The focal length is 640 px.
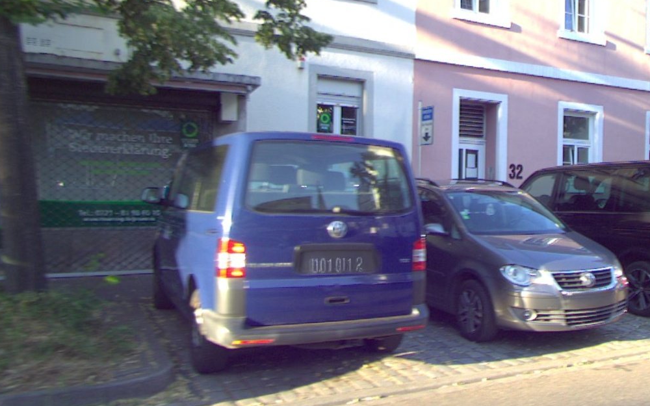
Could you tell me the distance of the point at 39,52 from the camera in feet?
31.3

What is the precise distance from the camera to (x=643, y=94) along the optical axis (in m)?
15.6

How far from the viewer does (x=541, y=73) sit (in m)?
14.4

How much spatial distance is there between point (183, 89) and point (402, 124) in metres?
4.33

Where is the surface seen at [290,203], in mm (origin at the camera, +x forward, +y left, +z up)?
(5034, 245, 1)

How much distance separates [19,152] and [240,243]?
106 inches

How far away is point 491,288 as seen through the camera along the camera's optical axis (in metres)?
6.19

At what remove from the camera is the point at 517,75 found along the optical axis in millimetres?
14153

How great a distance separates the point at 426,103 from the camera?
40.8 feet

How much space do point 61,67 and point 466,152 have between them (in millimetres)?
8471

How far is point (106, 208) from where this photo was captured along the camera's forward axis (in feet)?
37.1

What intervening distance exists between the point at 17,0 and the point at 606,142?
13224 millimetres

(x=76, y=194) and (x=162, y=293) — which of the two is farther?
(x=76, y=194)

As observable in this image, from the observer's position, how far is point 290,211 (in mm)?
5022

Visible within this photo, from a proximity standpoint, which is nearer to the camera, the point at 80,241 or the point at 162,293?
the point at 162,293

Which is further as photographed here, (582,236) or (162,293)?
(162,293)

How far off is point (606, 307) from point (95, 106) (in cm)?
923

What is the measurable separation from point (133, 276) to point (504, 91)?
853 cm

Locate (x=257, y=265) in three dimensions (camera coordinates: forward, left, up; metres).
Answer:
(4.99, 0.49, -0.45)

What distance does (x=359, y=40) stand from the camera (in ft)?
41.8

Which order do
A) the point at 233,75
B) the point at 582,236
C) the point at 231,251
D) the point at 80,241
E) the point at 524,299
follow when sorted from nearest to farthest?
the point at 231,251, the point at 524,299, the point at 582,236, the point at 233,75, the point at 80,241

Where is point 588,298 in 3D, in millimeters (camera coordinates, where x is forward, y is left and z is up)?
(6046, -2613, -921)

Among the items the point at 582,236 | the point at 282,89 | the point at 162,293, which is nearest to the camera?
the point at 582,236
